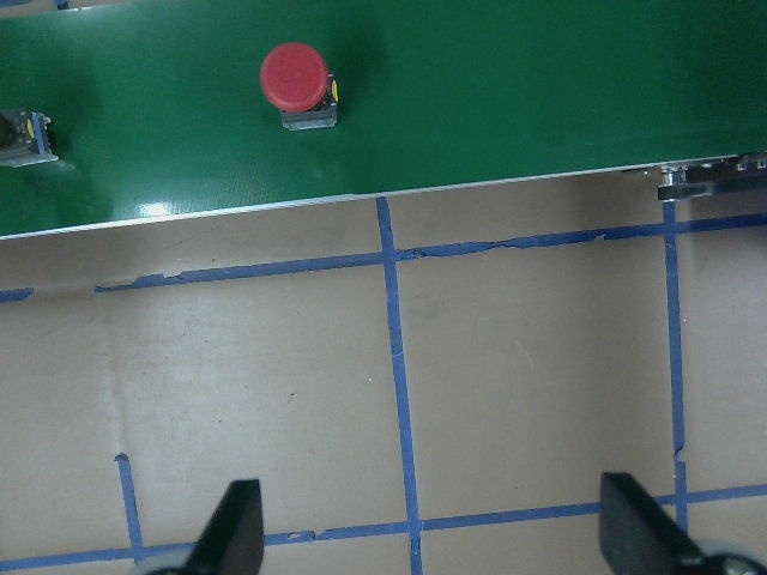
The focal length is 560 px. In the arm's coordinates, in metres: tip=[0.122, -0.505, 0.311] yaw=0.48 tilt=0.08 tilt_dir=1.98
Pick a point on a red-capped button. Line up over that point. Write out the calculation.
Red-capped button: pixel (295, 76)
Going straight down, the gripper lands at: (399, 343)
Error right in the image ≈ -0.060 m
Error up in the image ≈ 0.175 m
Image right, in the arm's axes = (cos(yaw), sin(yaw)) = (cos(0.48), sin(0.48)) = (0.887, 0.462)
Image up, in the arm's axes = (-sin(yaw), cos(yaw)) = (-0.462, 0.887)
Move = error right × image right + error up × image up = -0.060 × (0.887, 0.462) + 0.175 × (-0.462, 0.887) = (-0.134, 0.128) m
Target = tip + move = (0.122, -0.505) + (-0.134, 0.128) = (-0.012, -0.377) m
Length of the move = √((-0.134)² + 0.128²) = 0.185 m
Already lined up (within 0.02 m)? 0.185 ≥ 0.02, so no
